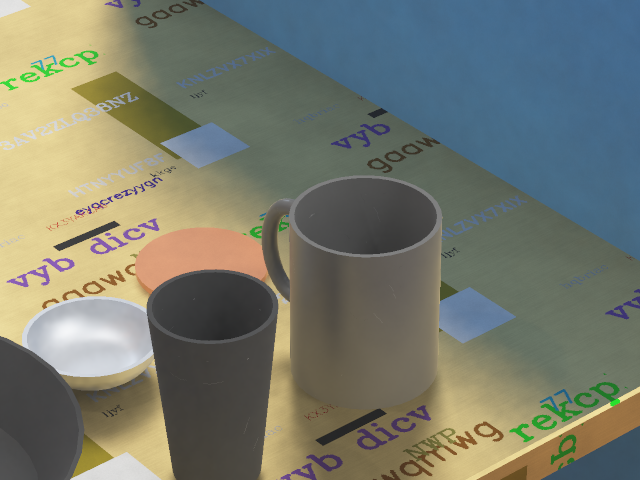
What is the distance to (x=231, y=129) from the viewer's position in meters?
1.801

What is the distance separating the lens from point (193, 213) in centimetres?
170.9

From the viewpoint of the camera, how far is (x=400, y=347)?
1510 mm

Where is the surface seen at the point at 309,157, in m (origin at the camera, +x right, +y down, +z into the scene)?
(-0.007, -0.056, 1.769)

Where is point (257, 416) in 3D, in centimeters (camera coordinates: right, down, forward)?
(-3.5, 9.8, 144.1)

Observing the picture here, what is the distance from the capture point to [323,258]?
58.26 inches

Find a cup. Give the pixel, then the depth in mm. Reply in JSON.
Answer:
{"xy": [214, 374], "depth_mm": 1405}

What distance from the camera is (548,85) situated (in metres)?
1.671

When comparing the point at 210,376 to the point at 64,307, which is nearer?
the point at 210,376

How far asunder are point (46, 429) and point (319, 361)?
0.165 metres

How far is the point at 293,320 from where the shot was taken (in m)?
1.531

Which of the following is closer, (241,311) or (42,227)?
(241,311)

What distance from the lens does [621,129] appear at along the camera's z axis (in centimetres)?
163.0

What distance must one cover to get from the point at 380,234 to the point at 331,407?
111 millimetres

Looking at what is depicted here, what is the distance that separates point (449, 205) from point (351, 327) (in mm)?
241

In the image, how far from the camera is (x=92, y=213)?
1.709 meters

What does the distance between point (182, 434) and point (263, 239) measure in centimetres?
17.6

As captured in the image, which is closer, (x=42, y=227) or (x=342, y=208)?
(x=342, y=208)
